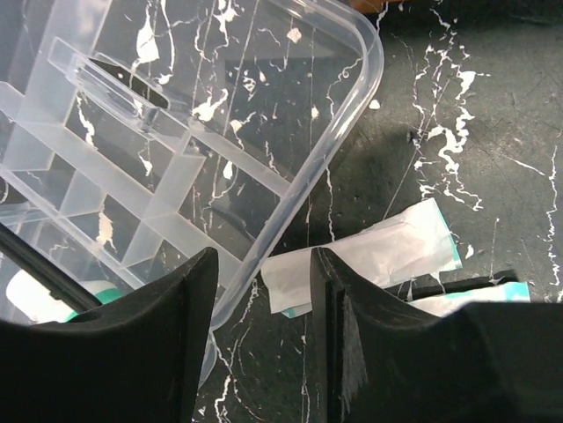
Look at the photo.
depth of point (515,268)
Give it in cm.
Approx. 14.3 cm
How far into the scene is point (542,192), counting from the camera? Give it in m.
Approx. 0.137 m
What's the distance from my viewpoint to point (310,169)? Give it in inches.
Approx. 6.4 in
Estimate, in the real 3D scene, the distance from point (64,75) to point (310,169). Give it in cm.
Approx. 15.5 cm
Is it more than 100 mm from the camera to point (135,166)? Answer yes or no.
Yes
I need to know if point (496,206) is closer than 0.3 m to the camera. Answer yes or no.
Yes
